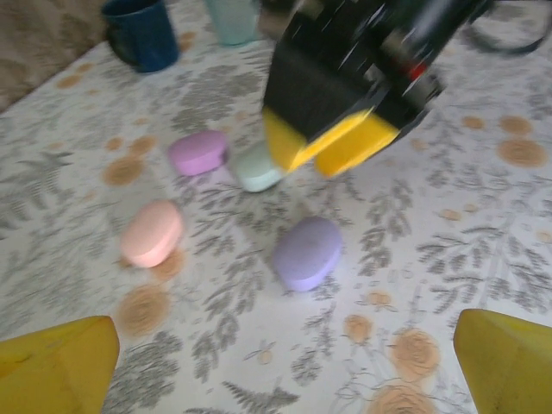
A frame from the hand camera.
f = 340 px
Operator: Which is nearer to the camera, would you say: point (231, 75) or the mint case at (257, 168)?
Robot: the mint case at (257, 168)
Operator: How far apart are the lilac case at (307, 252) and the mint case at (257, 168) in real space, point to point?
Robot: 9.7 centimeters
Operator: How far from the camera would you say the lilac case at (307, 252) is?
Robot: 24.8 centimeters
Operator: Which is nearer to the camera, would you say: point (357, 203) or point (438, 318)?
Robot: point (438, 318)
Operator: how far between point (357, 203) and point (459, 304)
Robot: 11.2 centimeters
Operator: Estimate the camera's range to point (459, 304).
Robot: 23.1 centimeters
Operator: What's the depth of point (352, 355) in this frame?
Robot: 21.9 centimeters
